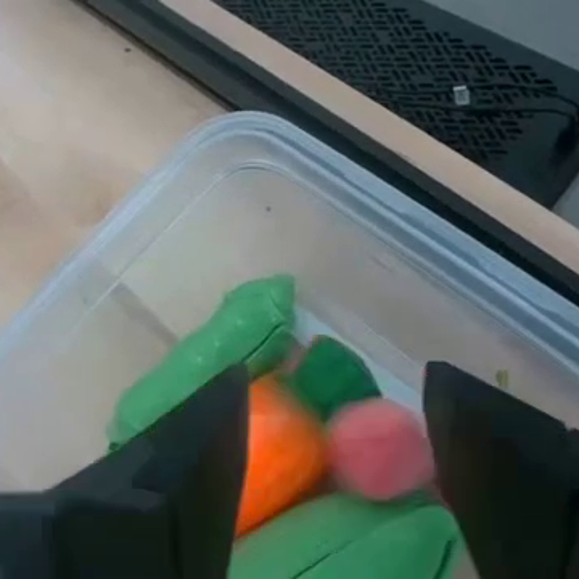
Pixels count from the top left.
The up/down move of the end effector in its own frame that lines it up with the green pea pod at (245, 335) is 2.4 centimetres down.
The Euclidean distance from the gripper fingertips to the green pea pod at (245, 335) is 8.3 centimetres.
